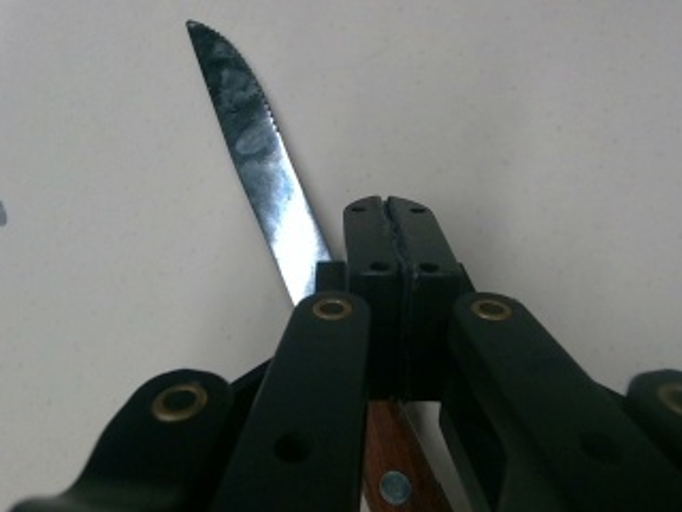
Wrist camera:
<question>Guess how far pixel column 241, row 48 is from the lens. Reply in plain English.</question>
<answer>0.138 meters from the camera.</answer>
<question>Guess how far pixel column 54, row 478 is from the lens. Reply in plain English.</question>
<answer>0.118 meters from the camera.</answer>
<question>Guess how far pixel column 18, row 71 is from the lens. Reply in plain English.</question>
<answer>0.162 meters from the camera.</answer>
